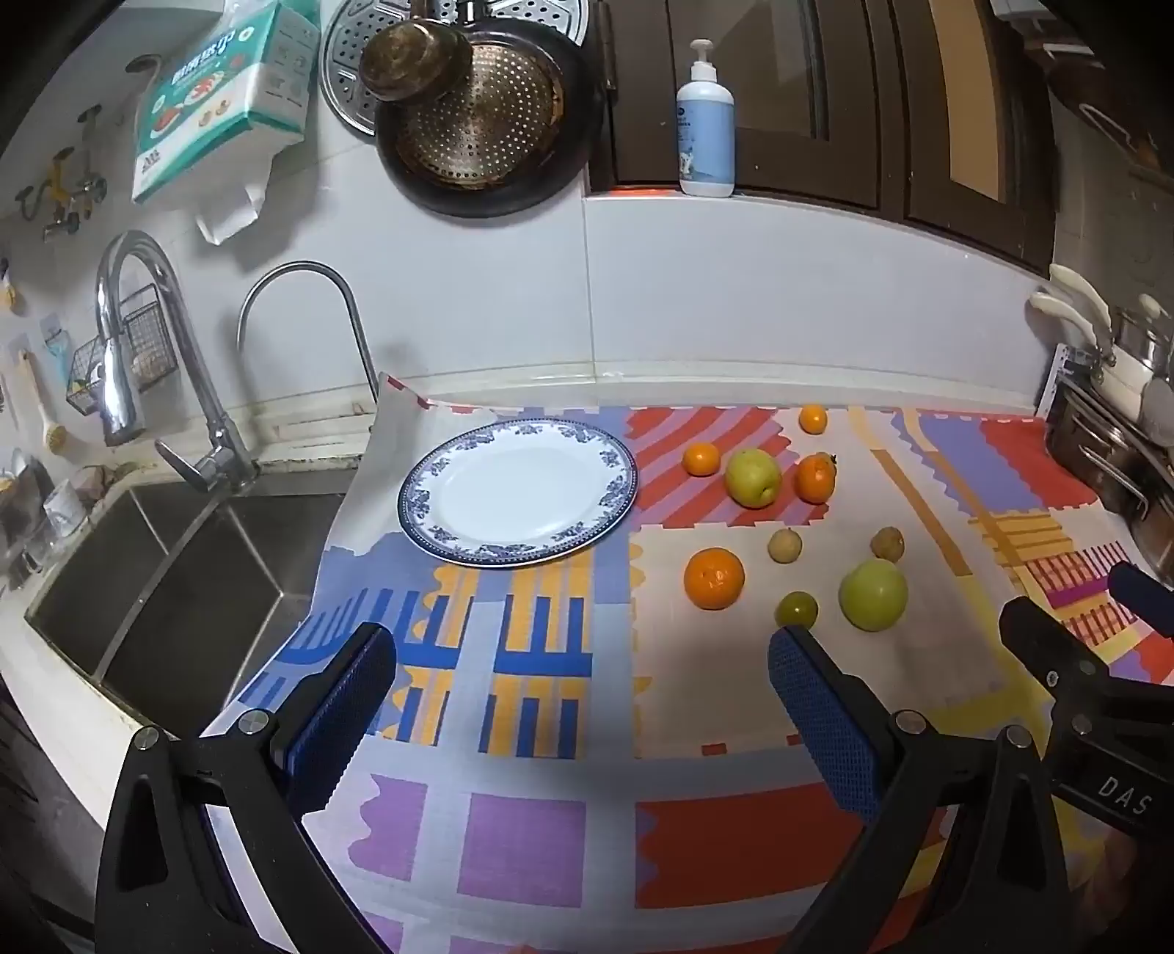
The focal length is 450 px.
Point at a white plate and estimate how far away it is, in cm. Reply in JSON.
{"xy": [518, 490], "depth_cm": 40.9}
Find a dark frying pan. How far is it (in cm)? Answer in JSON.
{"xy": [485, 118], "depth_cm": 28.9}
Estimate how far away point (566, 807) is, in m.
0.19
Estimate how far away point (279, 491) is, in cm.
48.2
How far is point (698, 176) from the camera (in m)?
0.36
